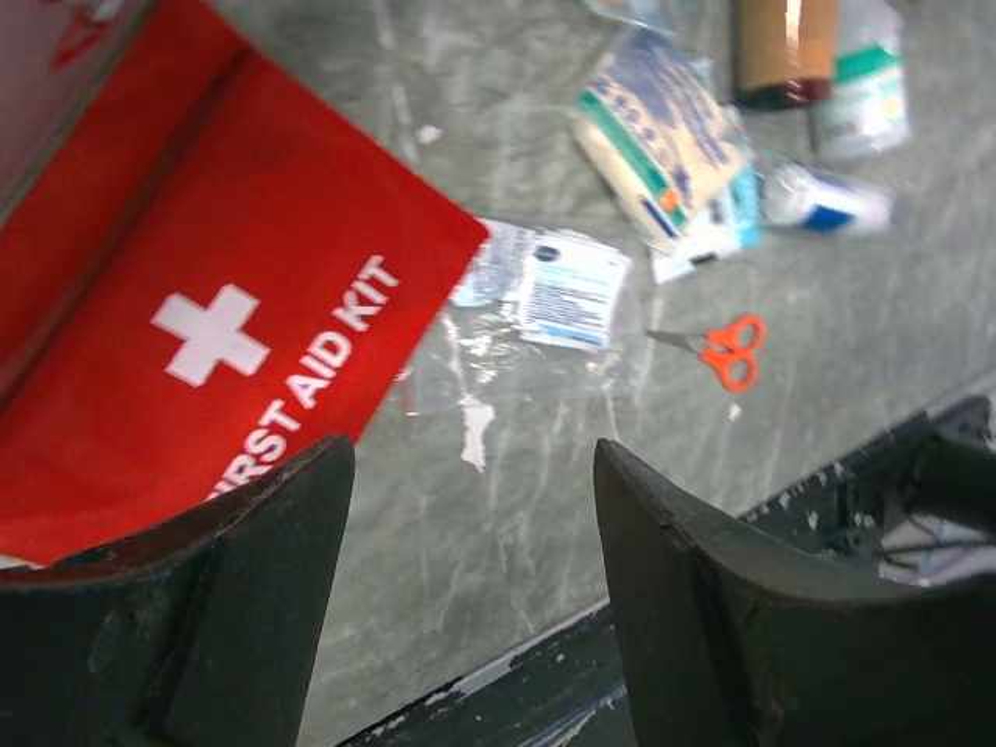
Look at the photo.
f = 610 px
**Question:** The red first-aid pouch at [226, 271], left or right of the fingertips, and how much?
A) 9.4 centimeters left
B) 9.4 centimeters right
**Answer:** A) 9.4 centimeters left

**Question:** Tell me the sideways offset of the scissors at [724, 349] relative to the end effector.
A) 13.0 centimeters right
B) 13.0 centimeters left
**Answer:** A) 13.0 centimeters right

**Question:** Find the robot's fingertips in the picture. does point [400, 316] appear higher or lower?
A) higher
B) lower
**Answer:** A) higher

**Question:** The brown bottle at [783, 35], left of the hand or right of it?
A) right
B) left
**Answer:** A) right

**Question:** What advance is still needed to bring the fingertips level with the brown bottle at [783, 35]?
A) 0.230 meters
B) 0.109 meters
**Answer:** A) 0.230 meters

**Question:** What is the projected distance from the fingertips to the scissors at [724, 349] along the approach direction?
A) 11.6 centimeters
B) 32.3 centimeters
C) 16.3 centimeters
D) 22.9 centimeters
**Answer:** C) 16.3 centimeters

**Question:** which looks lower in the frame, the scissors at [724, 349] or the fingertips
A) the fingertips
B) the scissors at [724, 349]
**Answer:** A) the fingertips

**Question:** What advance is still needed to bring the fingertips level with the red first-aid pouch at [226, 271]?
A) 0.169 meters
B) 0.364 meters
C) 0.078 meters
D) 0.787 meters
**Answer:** C) 0.078 meters

